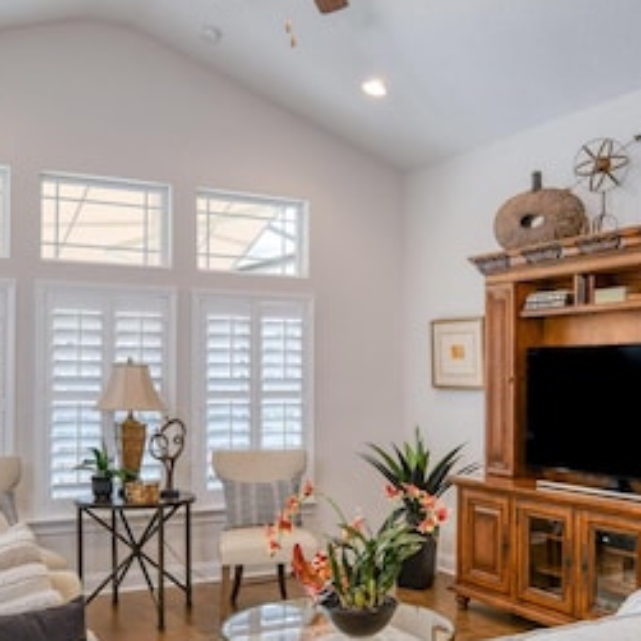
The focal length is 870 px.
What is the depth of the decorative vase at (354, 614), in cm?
303.1
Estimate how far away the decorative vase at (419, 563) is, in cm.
576.6
